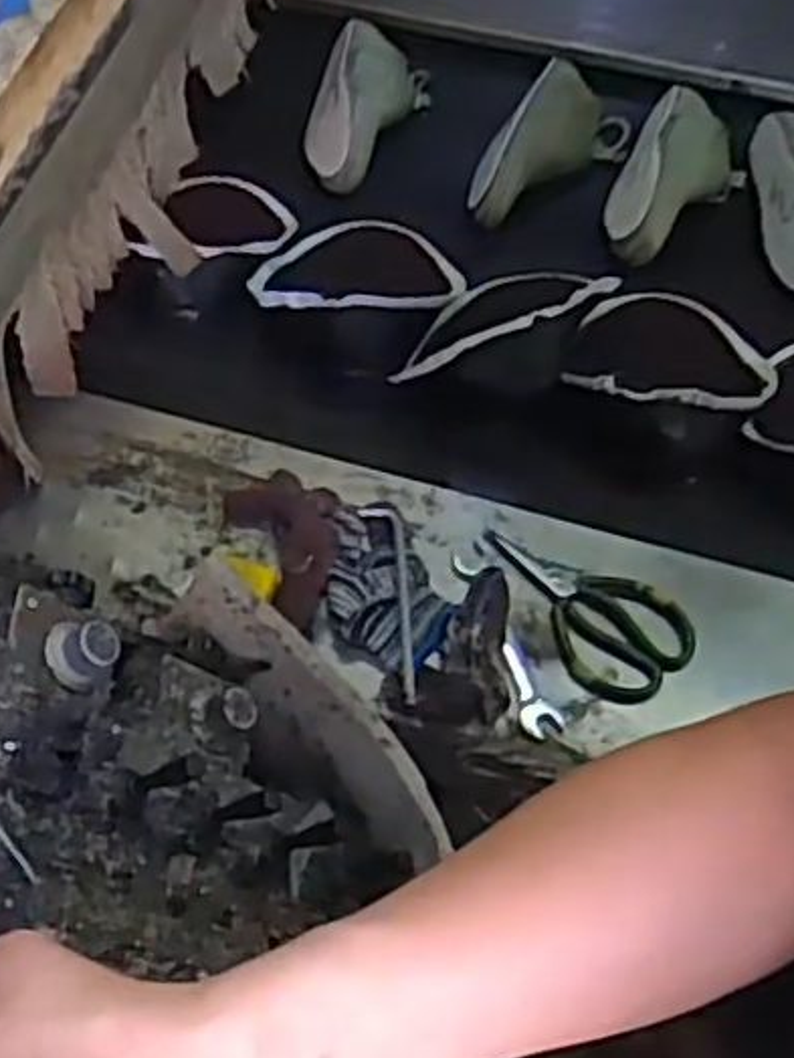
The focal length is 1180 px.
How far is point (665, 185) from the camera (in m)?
1.087
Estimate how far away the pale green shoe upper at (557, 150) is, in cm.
116.9
